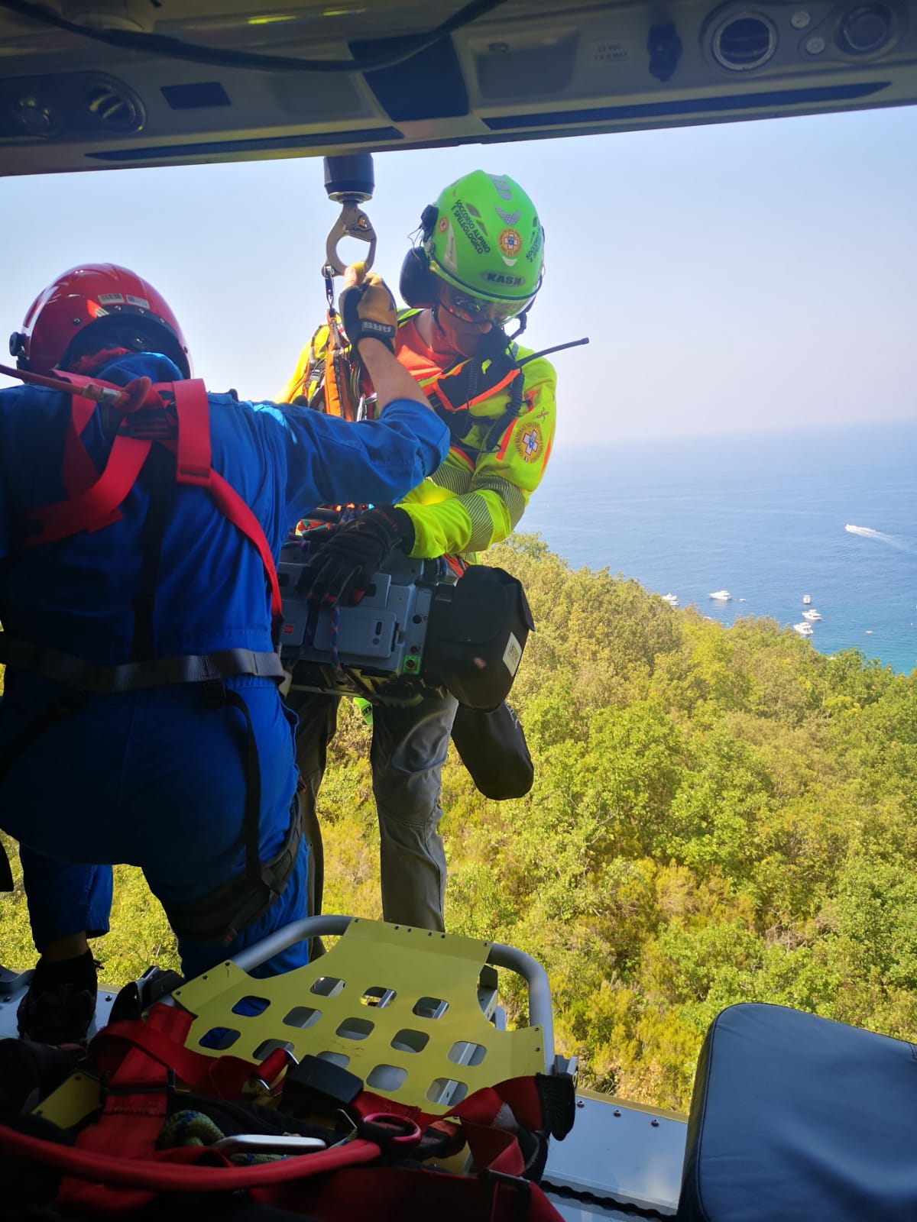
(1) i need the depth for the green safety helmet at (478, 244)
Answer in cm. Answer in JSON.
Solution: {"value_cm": 207.7}
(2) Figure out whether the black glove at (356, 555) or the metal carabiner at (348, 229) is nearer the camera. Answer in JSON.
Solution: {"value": "black glove"}
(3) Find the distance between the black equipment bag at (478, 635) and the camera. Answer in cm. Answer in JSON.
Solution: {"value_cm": 167.9}
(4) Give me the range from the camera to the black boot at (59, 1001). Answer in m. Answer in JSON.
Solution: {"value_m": 1.684}
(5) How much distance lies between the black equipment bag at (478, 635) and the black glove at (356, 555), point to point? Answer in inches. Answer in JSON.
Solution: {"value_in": 8.9}
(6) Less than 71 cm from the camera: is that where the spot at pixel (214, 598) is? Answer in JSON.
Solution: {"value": false}
